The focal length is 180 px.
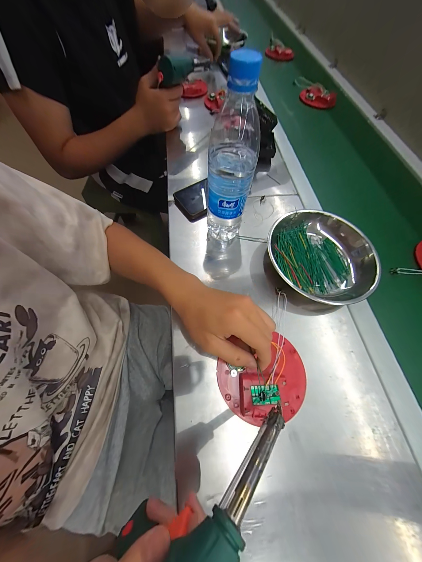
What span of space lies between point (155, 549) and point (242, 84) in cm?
38.2

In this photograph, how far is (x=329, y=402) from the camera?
248mm

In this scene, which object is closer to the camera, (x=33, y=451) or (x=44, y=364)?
(x=33, y=451)

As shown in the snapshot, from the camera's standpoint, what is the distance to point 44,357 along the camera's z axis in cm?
25.1

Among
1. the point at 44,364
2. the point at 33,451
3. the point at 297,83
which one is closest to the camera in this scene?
the point at 33,451

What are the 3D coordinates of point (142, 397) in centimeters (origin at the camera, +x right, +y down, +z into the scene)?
(-13.2, 22.5, 34.2)

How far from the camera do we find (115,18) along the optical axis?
0.52 metres

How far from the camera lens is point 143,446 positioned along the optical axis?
13.39 inches

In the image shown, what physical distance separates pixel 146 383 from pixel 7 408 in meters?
0.20

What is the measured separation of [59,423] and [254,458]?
0.907 feet

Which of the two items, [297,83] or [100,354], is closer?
[100,354]

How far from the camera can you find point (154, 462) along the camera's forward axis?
0.34 m

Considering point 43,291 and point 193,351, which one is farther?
point 193,351

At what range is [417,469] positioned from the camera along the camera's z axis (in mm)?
222

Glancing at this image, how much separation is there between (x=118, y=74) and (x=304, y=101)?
60.1 centimetres

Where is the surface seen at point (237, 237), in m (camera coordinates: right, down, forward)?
(0.052, -0.086, 0.352)

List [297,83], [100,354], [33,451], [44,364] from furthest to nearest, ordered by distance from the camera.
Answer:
[297,83]
[100,354]
[44,364]
[33,451]

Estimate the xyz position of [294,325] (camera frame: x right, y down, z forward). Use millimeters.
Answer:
(138, 73, 293)

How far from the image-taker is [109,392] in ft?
1.01

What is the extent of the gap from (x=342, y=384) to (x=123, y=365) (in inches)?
14.36

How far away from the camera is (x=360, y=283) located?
29.0cm

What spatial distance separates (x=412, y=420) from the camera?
9.58 inches

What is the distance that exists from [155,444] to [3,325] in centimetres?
34.6
